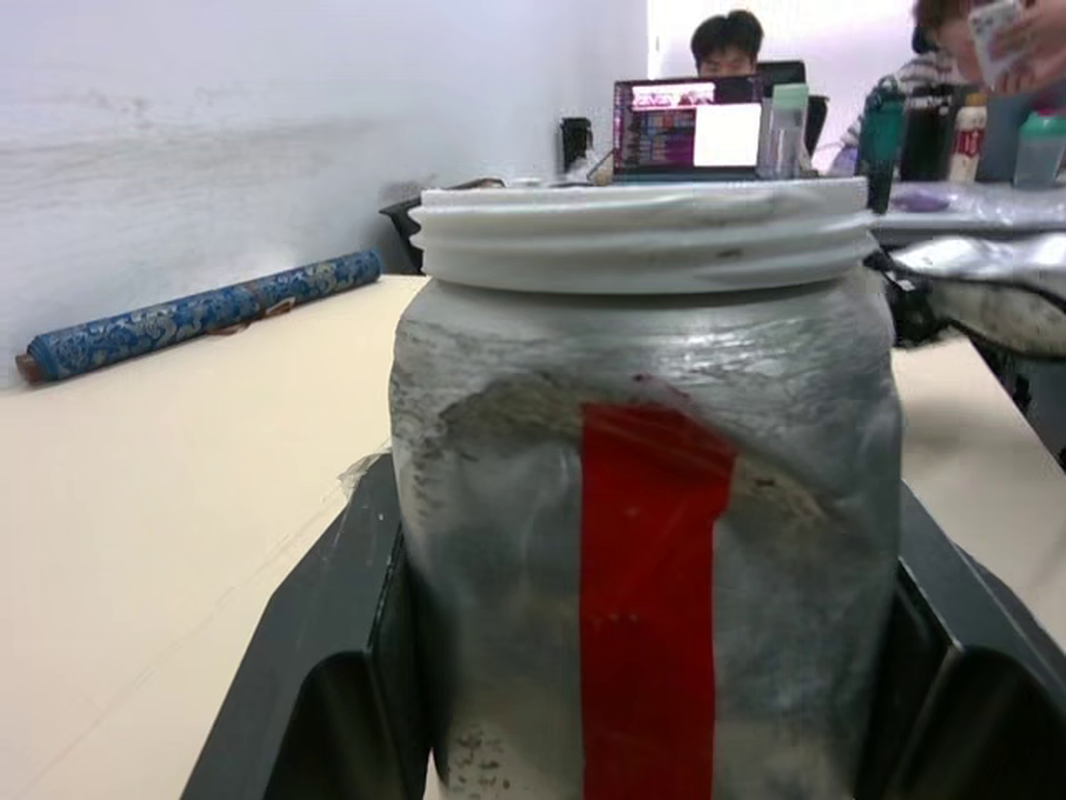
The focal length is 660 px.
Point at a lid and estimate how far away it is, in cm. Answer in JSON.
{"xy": [663, 237], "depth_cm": 5.6}
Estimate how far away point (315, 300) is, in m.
0.846
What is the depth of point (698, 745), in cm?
6.1
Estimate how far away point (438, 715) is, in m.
0.069
